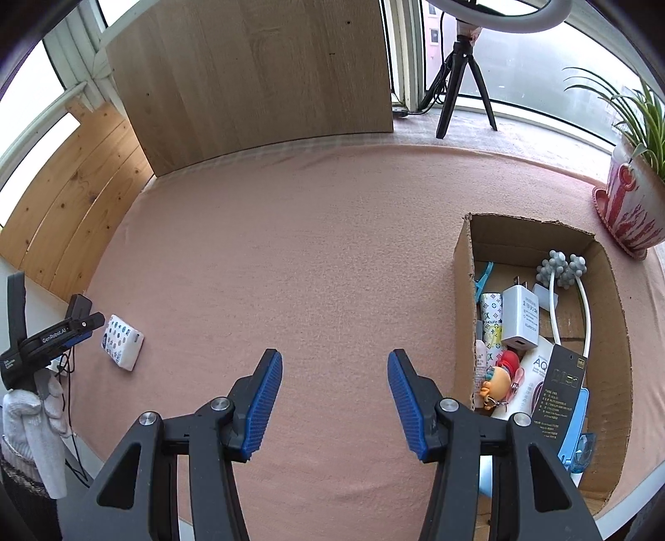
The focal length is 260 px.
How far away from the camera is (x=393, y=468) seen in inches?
6.48

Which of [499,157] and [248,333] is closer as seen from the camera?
[248,333]

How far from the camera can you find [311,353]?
0.22m

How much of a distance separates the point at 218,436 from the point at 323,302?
188 mm

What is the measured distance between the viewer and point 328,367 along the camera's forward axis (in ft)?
0.71

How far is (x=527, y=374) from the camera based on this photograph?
0.15 meters

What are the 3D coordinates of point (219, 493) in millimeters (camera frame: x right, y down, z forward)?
(-26, 47, 40)

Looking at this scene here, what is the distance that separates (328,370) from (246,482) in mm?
135

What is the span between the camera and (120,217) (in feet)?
1.39

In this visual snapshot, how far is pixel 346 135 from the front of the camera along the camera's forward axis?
0.38m

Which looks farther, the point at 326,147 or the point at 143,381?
the point at 326,147

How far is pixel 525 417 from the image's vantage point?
0.06 m

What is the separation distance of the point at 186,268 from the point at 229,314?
4.42 inches

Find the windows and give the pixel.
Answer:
[536,62]

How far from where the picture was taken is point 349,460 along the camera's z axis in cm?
17.4

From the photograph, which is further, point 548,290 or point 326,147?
point 326,147

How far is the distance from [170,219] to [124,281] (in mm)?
135

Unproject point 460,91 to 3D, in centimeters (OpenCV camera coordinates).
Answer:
(27.2, -42.4, 37.7)
